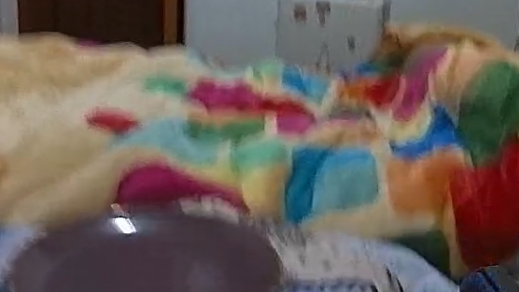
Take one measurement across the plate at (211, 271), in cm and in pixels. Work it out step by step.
Real size ≈ 19.3 cm
Edges: (9, 281), (281, 270)
Size in the image = sqrt((281 - 9)^2 + (281 - 270)^2) = 272 px
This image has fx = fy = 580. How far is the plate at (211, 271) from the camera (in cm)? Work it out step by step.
Depth = focal length * real size / size in the image = 580 * 19.3 / 272 = 41.2 cm
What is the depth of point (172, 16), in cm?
226.2
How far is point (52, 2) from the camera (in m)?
2.922
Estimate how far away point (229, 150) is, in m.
0.789
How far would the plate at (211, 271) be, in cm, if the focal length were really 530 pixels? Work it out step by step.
Depth = focal length * real size / size in the image = 530 * 19.3 / 272 = 37.6 cm
